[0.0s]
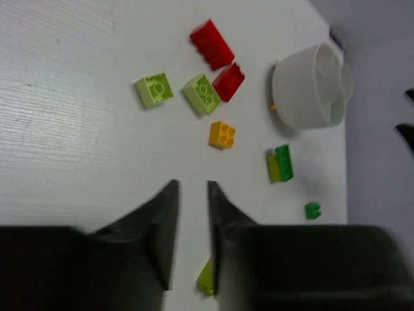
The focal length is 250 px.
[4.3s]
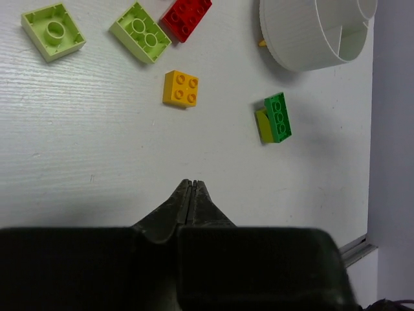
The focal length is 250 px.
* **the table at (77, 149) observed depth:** 22.7 cm
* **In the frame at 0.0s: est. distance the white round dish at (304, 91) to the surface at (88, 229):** 42.5 cm
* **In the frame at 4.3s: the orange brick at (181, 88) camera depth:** 26.4 cm
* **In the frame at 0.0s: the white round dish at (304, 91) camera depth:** 42.3 cm
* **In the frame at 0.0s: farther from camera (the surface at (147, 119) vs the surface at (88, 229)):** the surface at (147, 119)
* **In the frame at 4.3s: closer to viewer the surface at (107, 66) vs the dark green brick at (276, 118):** the surface at (107, 66)
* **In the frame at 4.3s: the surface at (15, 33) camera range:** 19.6 cm
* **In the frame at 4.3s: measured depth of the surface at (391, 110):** 62.4 cm
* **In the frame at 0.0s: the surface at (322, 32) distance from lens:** 69.0 cm
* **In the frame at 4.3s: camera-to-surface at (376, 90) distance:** 64.3 cm
